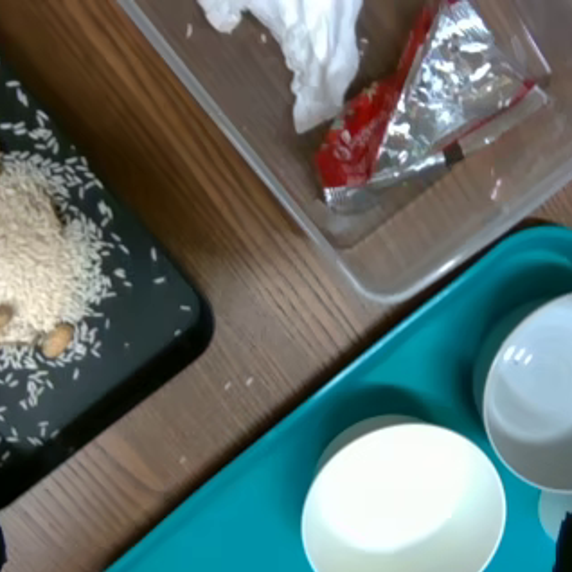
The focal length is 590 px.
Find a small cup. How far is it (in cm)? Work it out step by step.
Pixel: (405, 509)
Opposite edges: (312, 487), (494, 548)
Size in pixels = √((494 - 312)² + (548 - 487)²) = 192 px
Physical size ≈ 11.4 cm
Depth = focal length × physical size / size in pixels = 590 × 11.4 / 192 = 35.0 cm
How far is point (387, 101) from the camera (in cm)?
28.7
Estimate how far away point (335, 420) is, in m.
0.368
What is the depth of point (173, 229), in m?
0.337
